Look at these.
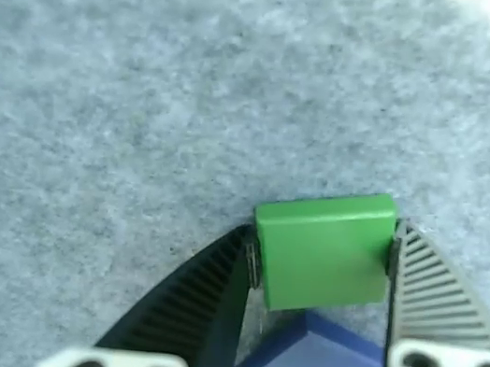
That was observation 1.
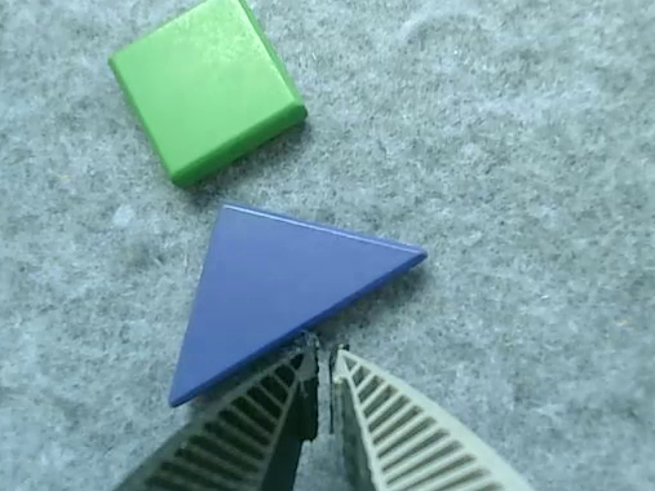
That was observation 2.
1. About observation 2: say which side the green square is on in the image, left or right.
left
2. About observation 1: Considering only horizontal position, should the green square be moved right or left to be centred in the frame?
left
